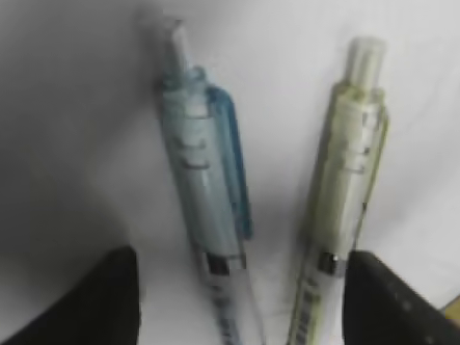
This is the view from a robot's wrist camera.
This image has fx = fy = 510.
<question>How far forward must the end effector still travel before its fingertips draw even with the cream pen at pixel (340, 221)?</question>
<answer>9 millimeters</answer>
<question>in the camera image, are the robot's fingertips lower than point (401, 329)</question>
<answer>No</answer>
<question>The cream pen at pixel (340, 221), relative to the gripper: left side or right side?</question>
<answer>Right</answer>
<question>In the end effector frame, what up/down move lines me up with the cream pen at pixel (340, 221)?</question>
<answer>12 millimeters up</answer>
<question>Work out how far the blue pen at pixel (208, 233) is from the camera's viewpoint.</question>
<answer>114 millimeters</answer>
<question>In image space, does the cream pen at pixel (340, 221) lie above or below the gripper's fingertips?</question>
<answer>Above</answer>
